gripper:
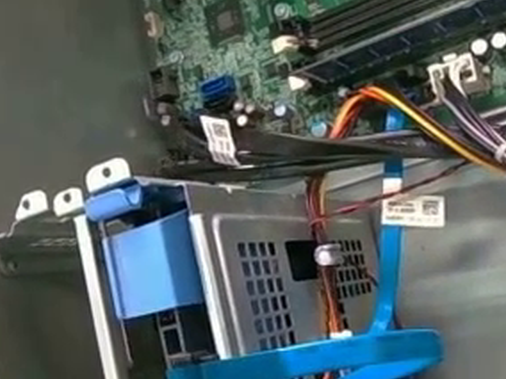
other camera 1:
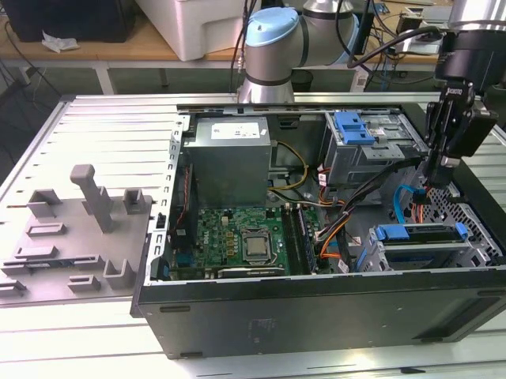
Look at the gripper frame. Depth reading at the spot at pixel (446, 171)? 26.8 cm
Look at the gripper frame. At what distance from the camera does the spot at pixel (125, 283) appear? 21.8 cm
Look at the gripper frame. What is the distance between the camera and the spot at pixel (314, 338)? 26.0 cm
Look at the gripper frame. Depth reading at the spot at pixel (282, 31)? 33.6 cm
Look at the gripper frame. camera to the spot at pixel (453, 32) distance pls 29.8 cm
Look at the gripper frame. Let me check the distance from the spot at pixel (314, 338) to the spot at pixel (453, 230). 10.3 cm
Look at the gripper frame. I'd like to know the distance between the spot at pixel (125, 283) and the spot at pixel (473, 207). 17.5 cm
